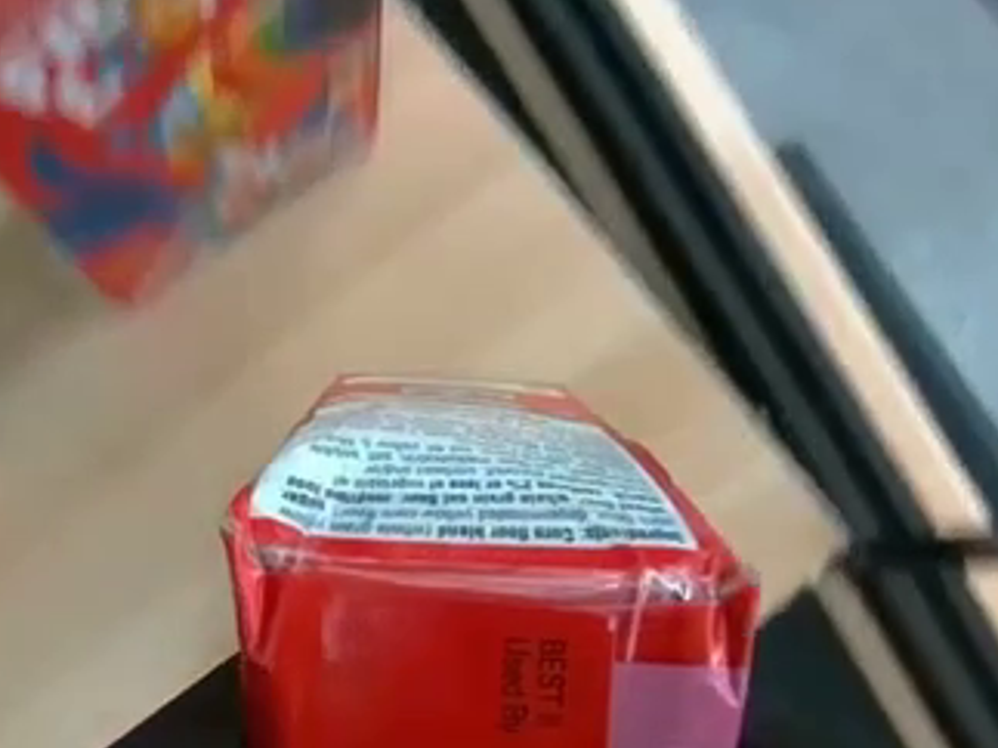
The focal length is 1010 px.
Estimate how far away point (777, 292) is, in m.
0.255
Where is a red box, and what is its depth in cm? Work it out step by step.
Pixel: (502, 601)
Endpoints: (249, 727), (737, 732)
Size in pixels = sqrt((737 - 249)^2 + (732 - 727)^2) = 488 px
Actual size ≈ 3.8 cm
Distance = focal length * actual size / size in pixels = 1010 * 3.8 / 488 = 7.9 cm
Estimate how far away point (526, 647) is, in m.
0.074
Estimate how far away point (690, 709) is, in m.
0.076
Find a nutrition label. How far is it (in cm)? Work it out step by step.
Pixel: (406, 468)
Endpoints: (271, 462), (657, 484)
Size in pixels = sqrt((657 - 271)^2 + (484 - 462)^2) = 387 px
Actual size ≈ 3.5 cm
Distance = focal length * actual size / size in pixels = 1010 * 3.5 / 387 = 9.1 cm
